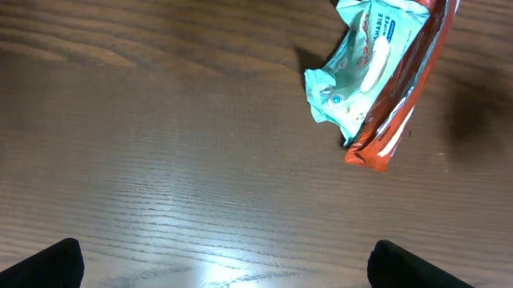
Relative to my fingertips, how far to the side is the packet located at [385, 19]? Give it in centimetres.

Just about 12.3cm to the right.

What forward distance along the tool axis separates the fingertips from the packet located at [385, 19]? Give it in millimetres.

The packet located at [385, 19] is 177mm ahead.

